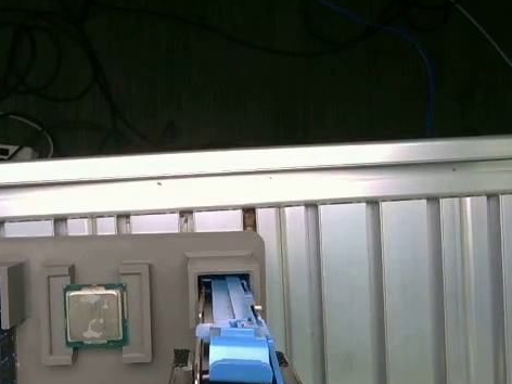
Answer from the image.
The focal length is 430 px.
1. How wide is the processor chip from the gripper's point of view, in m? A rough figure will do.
about 0.04 m
